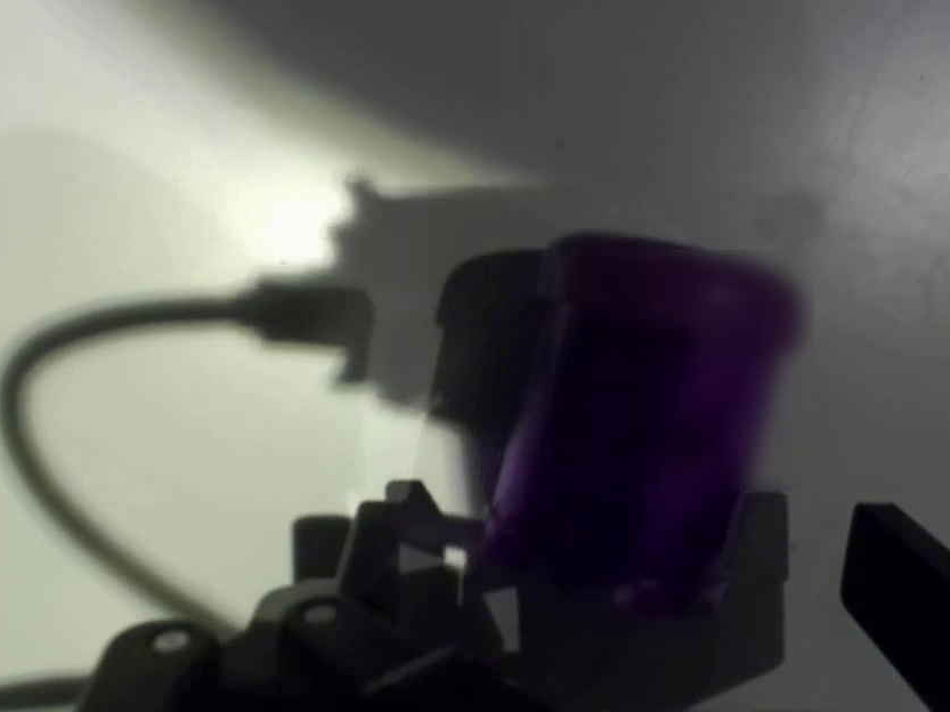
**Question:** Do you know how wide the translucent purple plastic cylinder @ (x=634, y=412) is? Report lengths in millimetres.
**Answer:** About 40 mm.

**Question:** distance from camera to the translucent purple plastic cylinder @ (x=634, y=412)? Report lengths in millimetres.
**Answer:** About 135 mm.

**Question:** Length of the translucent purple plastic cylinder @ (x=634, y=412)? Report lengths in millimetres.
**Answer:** About 58 mm.

